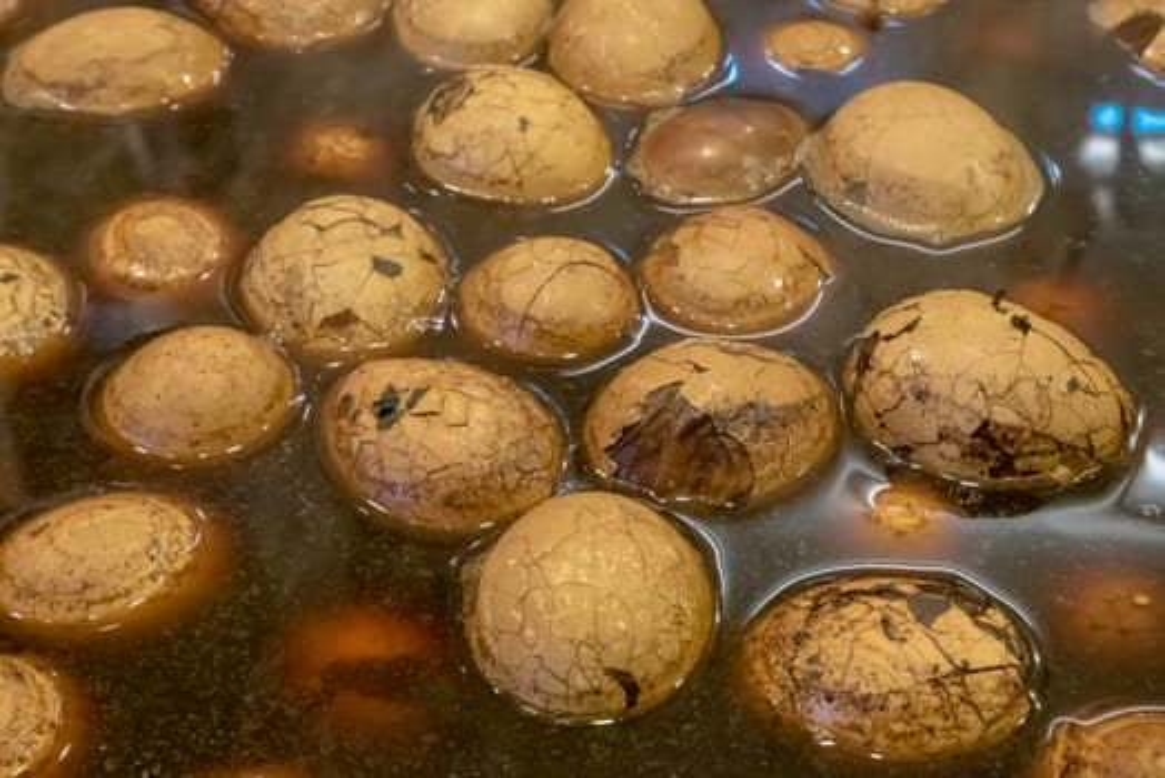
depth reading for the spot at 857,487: 43.1 centimetres
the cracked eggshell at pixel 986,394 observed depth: 42.4 centimetres
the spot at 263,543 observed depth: 42.5 centimetres
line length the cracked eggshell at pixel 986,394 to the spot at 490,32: 15.7 centimetres
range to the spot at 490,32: 51.9 centimetres
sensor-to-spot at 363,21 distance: 53.6 centimetres
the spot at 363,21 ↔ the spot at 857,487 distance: 18.0 centimetres
